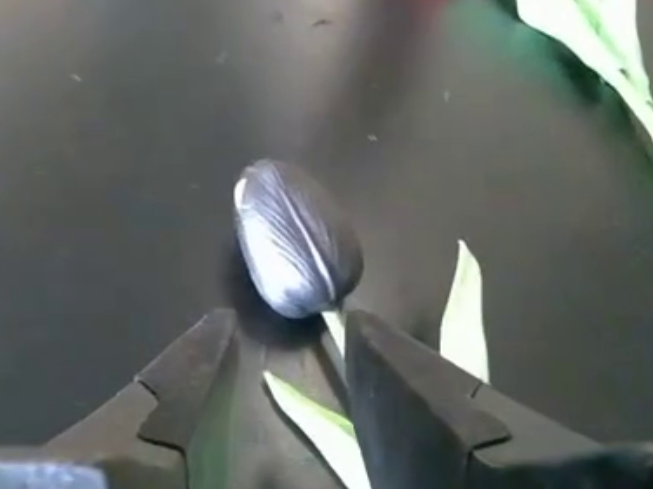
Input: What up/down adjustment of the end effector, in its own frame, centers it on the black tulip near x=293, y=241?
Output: 5 mm up
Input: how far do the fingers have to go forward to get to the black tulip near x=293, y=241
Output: ~43 mm
